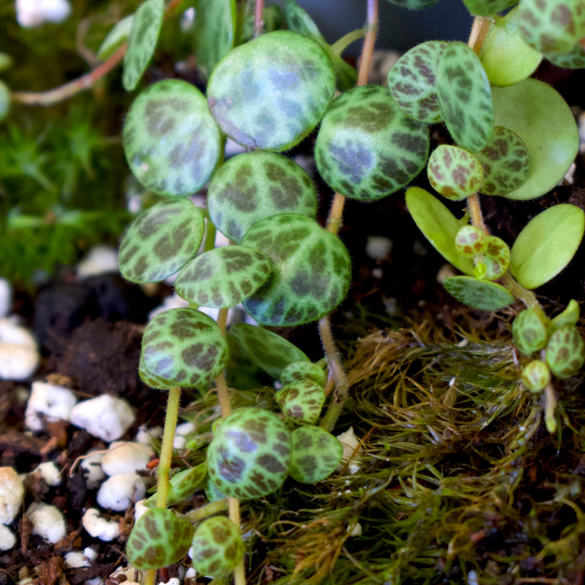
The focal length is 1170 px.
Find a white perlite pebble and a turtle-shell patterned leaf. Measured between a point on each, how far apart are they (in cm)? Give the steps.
White perlite pebble: at (103, 416), depth ~ 10.5 cm
Turtle-shell patterned leaf: at (271, 90), depth ~ 9.3 cm
Gap across the image ~ 3.3 cm
Depth gap = 10.5 - 9.3 = 1.2 cm
Straight-line distance = sqrt(gap across the image**2 + depth gap**2) = sqrt(3.3**2 + 1.2**2) = 3.5 cm
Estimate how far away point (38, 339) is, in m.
0.12
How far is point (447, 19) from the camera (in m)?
0.11
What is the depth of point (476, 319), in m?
0.10
